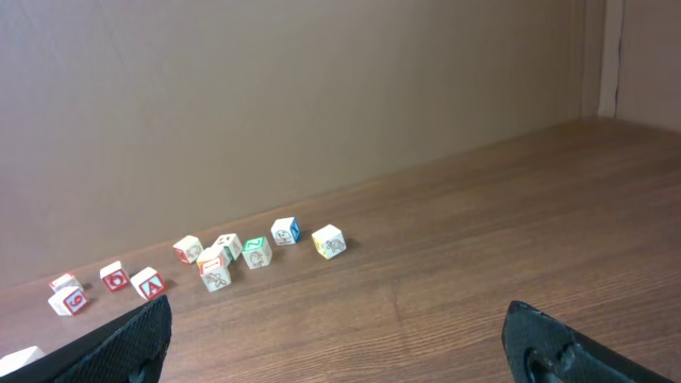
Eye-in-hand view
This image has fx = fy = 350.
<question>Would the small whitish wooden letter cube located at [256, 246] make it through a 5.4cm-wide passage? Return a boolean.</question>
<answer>True</answer>
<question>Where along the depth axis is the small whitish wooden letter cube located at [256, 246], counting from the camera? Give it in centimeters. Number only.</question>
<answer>47.7</answer>
